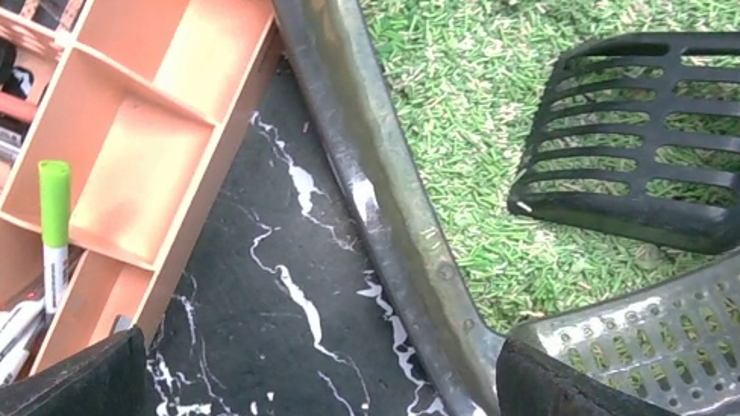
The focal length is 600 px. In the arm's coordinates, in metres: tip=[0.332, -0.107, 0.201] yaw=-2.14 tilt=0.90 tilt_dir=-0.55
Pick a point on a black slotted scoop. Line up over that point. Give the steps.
Black slotted scoop: pixel (663, 140)
Spot straight below the gripper: (328, 316)
Gap right in the image ≈ 0.149 m
Gap up in the image ≈ 0.080 m
Image right, in the arm's axes = (cos(yaw), sin(yaw)) = (cos(-2.14), sin(-2.14)) = (-0.539, -0.842)
Image up, in the arm's axes = (-sin(yaw), cos(yaw)) = (0.842, -0.539)
Move = gap right · image right + gap up · image up = 0.149 · (-0.539, -0.842) + 0.080 · (0.842, -0.539) = (-0.013, -0.169) m
Goal = tip + move = (0.332, -0.107) + (-0.013, -0.169) = (0.319, -0.276) m
Distance to move = √((-0.013)² + (-0.169)²) = 0.169 m
Lined up already (within 0.02 m)? 0.169 ≥ 0.02, so no
